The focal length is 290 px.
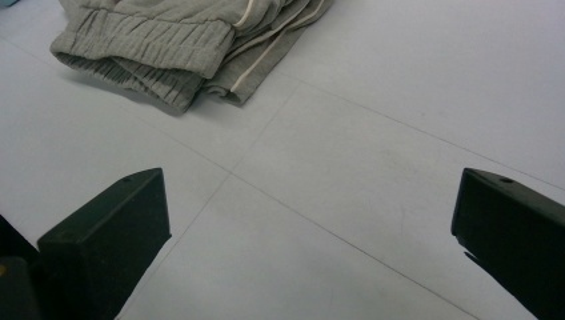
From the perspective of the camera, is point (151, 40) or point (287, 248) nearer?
point (287, 248)

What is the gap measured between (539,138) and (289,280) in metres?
0.18

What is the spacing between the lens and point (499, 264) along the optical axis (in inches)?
2.93

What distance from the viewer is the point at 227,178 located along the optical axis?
196 millimetres

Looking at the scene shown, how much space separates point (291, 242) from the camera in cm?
17.2

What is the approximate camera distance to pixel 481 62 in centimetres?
21.9

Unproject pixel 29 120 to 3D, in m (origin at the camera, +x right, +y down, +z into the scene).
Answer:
(-0.210, -0.034, 0.240)

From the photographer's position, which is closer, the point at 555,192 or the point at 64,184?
the point at 555,192

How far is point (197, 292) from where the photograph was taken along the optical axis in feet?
0.54

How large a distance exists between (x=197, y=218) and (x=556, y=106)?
25.1 cm

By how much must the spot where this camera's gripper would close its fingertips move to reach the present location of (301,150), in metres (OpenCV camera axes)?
(0.005, -0.016, 0.088)

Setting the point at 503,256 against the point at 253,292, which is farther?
the point at 253,292

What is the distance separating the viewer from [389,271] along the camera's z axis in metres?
0.16

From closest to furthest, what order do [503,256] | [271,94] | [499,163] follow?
[503,256]
[499,163]
[271,94]

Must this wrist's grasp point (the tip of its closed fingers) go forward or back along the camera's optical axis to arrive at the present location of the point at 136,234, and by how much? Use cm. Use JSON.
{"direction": "back", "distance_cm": 3.7}

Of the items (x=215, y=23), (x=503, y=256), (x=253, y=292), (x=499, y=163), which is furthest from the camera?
(x=215, y=23)

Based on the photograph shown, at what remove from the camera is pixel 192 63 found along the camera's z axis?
19.5cm

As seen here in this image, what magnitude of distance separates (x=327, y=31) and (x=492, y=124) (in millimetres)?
148

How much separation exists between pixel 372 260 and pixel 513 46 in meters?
0.20

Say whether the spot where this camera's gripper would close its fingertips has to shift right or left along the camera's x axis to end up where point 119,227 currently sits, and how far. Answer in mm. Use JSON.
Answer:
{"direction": "left", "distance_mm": 48}

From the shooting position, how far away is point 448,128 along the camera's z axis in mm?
196

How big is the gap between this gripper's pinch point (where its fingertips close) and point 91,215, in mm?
70

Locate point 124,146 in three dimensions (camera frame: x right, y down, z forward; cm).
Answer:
(-11.9, -1.1, 21.8)

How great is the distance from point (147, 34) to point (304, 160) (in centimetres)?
15.1

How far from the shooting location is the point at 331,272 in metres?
0.16

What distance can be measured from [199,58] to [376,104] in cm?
12.9

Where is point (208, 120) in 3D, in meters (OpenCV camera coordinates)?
(-0.055, -0.031, 0.221)
